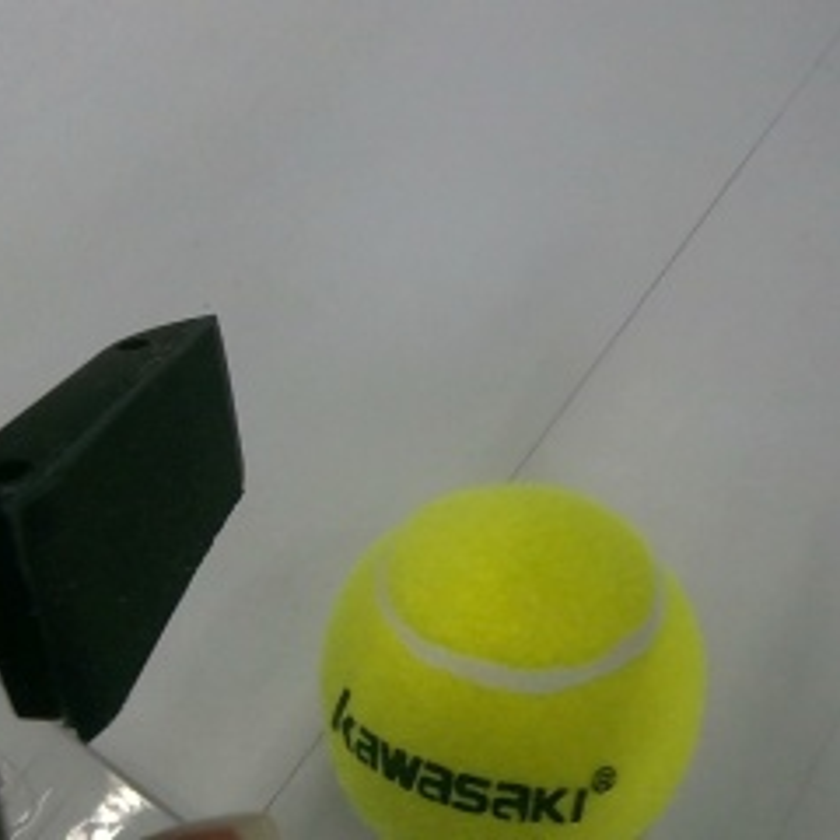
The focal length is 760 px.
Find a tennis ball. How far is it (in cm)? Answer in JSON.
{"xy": [512, 666], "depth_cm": 10.7}
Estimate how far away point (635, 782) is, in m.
0.110
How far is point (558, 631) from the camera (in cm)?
11.0
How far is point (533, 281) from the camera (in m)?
0.196
